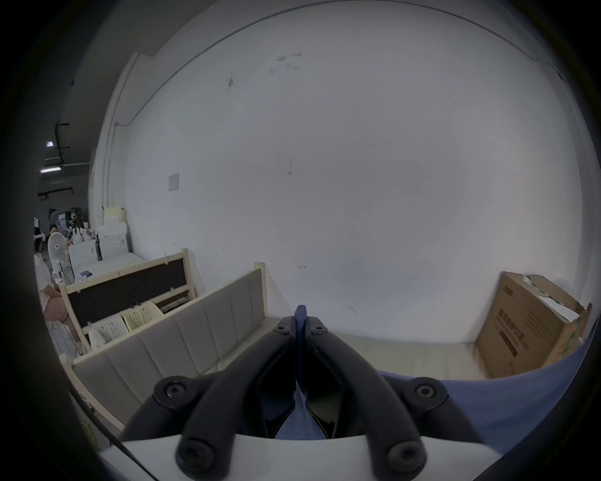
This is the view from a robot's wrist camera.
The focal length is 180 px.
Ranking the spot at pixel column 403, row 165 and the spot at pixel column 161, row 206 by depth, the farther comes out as the spot at pixel column 161, row 206.
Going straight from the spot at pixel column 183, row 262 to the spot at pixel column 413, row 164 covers 1881 millimetres.
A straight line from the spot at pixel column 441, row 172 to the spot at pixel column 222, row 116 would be 1517 millimetres long.
